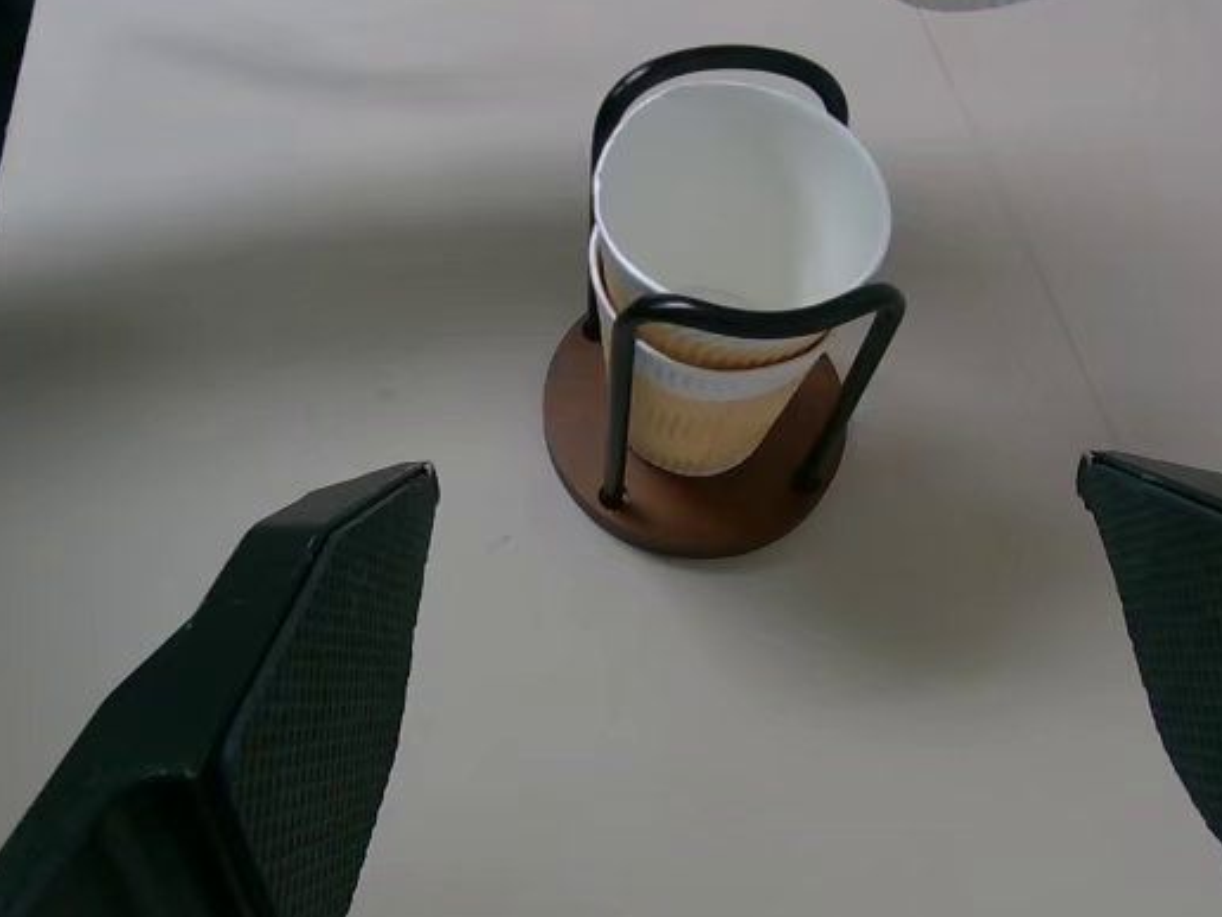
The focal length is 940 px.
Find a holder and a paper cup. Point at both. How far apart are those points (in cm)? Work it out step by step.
Holder: at (735, 512), depth ≈ 28.7 cm
Paper cup: at (735, 197), depth ≈ 25.4 cm
Gap across the image ≈ 9.1 cm
Depth gap = 28.7 - 25.4 = 3.3 cm
Distance = √(gap across the image² + depth gap²) = √(9.1² + 3.3²) = 9.7 cm
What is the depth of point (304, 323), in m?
0.319
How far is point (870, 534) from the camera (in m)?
0.299
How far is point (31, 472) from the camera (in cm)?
28.4
